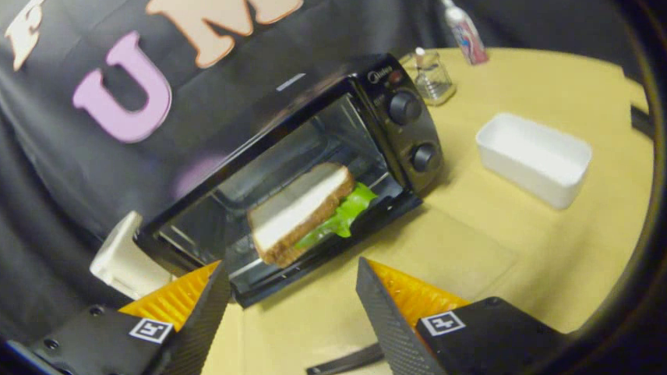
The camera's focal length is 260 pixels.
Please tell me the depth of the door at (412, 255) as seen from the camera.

~26.6 cm

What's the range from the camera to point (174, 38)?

~45.3 cm

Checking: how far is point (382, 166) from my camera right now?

~27.2 cm

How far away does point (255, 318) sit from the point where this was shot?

~27.8 cm

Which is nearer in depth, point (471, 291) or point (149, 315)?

Point (149, 315)

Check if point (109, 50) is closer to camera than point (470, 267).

No

